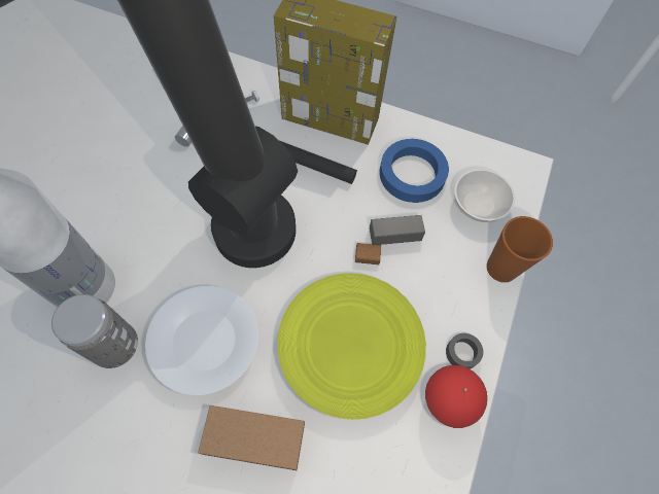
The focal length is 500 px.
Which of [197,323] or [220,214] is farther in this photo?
[197,323]

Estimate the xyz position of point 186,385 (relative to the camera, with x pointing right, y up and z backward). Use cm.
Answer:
(-18.8, -18.2, -65.9)

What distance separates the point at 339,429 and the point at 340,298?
0.18 m

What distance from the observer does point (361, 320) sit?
2.346ft

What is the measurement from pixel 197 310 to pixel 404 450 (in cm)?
33.9

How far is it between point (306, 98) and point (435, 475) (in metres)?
0.58

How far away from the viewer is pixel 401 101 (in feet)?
6.31

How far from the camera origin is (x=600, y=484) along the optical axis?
1.35m

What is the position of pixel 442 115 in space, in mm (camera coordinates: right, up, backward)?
(428, 498, -1898)

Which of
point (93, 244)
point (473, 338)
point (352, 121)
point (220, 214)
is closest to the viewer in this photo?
point (220, 214)

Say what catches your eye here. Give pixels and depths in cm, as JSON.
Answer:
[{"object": "block", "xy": [396, 230], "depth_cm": 75.1}, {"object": "box", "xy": [252, 437], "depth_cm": 61.8}]

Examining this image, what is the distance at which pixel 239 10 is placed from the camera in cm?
211.3

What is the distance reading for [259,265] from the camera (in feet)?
2.42

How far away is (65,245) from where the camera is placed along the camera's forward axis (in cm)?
58.5

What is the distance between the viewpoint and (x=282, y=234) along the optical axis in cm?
73.7

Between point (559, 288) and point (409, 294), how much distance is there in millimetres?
1062

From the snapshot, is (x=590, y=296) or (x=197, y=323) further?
(x=590, y=296)

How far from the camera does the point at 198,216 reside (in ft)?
2.58
